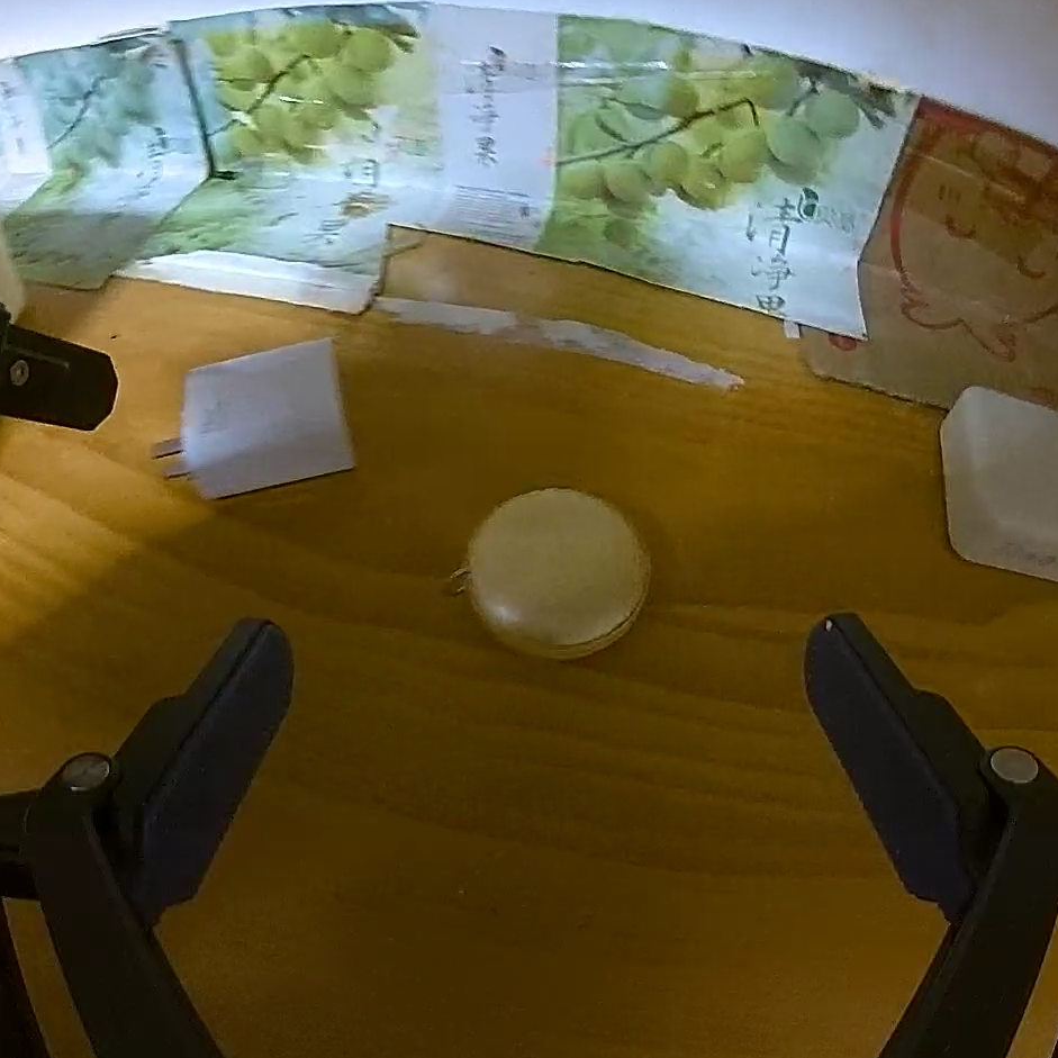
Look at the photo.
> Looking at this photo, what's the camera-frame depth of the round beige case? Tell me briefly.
Roughly 196mm.
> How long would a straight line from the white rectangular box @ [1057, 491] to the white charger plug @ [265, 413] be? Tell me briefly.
Around 279mm.
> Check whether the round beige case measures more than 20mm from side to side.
Yes.
